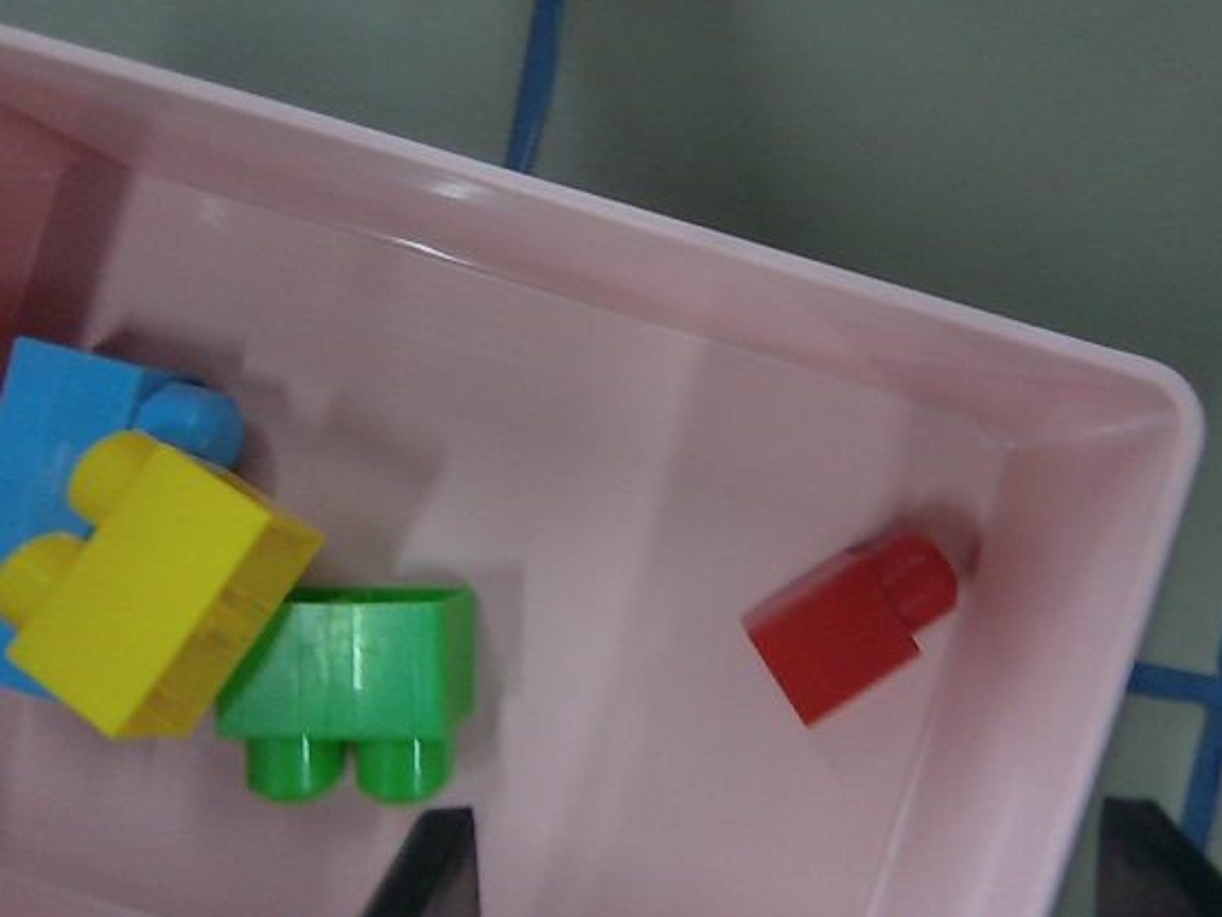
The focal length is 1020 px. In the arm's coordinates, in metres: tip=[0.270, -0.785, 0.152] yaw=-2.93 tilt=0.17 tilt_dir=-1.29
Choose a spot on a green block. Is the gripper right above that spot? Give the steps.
Green block: at (363, 668)
Going straight down, the gripper lands at: (757, 684)
Gap right in the image ≈ -0.107 m
Gap up in the image ≈ 0.012 m
Image right, in the arm's axes = (cos(yaw), sin(yaw)) = (cos(-2.93), sin(-2.93)) = (-0.978, -0.210)
Image up, in the arm's axes = (-sin(yaw), cos(yaw)) = (0.210, -0.978)
Move = gap right × image right + gap up × image up = -0.107 × (-0.978, -0.210) + 0.012 × (0.210, -0.978) = (0.107, 0.011) m
Target = tip + move = (0.270, -0.785) + (0.107, 0.011) = (0.377, -0.774) m
Length of the move = √(0.107² + 0.011²) = 0.108 m
Lined up (within 0.02 m)? 0.108 ≥ 0.02, so no
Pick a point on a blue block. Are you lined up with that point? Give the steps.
Blue block: at (66, 398)
Going straight down, the gripper lands at: (757, 684)
Gap right in the image ≈ -0.185 m
Gap up in the image ≈ 0.086 m
Image right, in the arm's axes = (cos(yaw), sin(yaw)) = (cos(-2.93), sin(-2.93)) = (-0.978, -0.210)
Image up, in the arm's axes = (-sin(yaw), cos(yaw)) = (0.210, -0.978)
Move = gap right × image right + gap up × image up = -0.185 × (-0.978, -0.210) + 0.086 × (0.210, -0.978) = (0.199, -0.045) m
Target = tip + move = (0.270, -0.785) + (0.199, -0.045) = (0.469, -0.830) m
Length of the move = √(0.199² + (-0.045)²) = 0.204 m
Lined up (within 0.02 m)? 0.204 ≥ 0.02, so no
